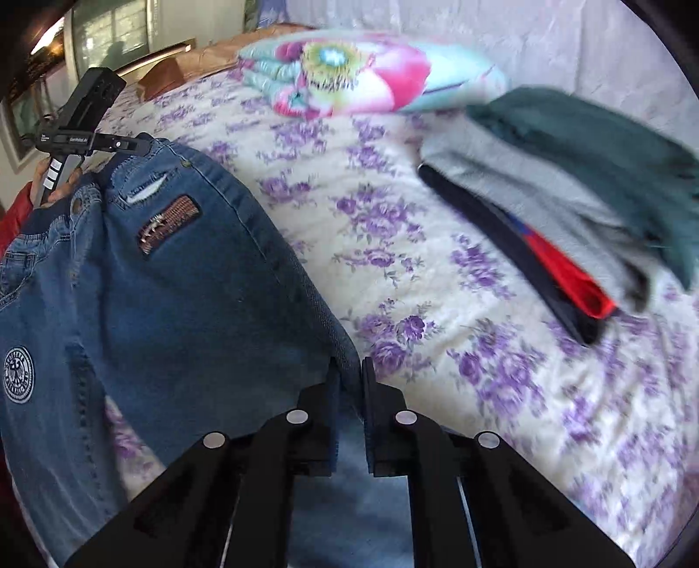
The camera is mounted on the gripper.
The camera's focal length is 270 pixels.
camera range to the jeans near 175,283 = 5.8 in
